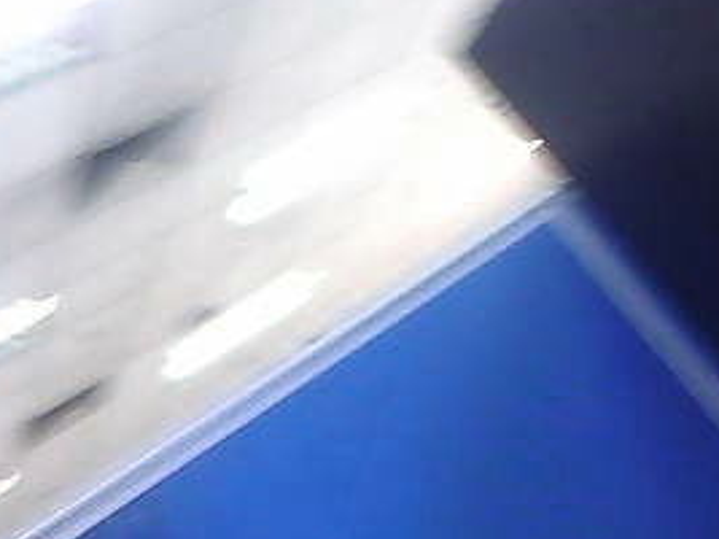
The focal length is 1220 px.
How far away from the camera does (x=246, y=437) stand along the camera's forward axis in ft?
3.230

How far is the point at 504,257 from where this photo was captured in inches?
43.22

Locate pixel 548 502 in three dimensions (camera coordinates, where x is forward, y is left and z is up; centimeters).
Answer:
(102.1, -15.7, -19.4)

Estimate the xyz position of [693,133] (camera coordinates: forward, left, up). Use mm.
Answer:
(775, -216, 88)

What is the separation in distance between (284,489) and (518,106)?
350 millimetres

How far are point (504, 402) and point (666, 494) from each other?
0.161 m

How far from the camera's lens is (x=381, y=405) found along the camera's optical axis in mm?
1020

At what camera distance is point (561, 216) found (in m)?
1.128

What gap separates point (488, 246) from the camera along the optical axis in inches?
43.48

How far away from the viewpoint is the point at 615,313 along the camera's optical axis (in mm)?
1101

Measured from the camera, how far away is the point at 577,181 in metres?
0.900

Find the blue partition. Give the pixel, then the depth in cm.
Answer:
(389, 518), 98.6 cm

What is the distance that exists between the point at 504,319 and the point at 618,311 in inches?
4.41

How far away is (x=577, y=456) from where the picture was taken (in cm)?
104.2
